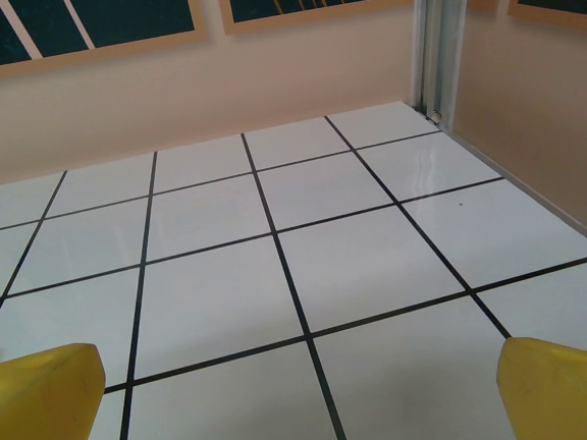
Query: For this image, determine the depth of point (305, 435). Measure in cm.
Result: 18.3 centimetres
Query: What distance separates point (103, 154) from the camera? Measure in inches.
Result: 18.2 inches
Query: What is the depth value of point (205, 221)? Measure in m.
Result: 0.330 metres
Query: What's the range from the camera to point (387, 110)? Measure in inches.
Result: 18.5 inches
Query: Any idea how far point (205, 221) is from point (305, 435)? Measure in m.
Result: 0.192 metres
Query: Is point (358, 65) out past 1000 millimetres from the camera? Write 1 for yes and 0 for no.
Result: 0
